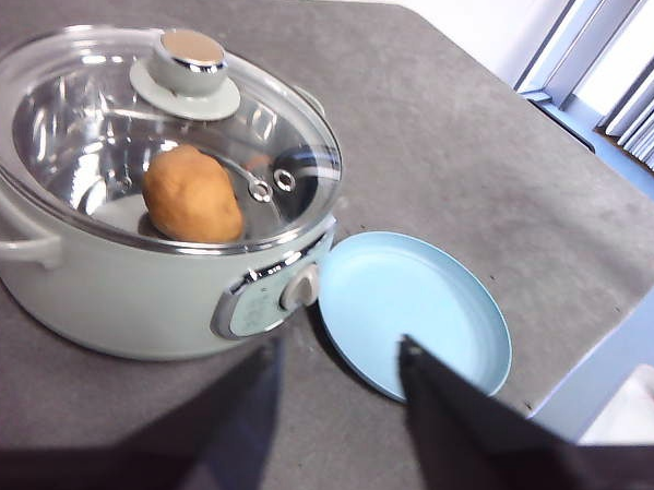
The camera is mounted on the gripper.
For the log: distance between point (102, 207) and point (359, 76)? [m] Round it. 0.54 m
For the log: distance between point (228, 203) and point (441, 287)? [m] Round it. 0.26 m
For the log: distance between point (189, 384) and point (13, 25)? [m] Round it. 0.51 m
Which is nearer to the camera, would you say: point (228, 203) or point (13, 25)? Point (228, 203)
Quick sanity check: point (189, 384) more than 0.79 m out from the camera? No
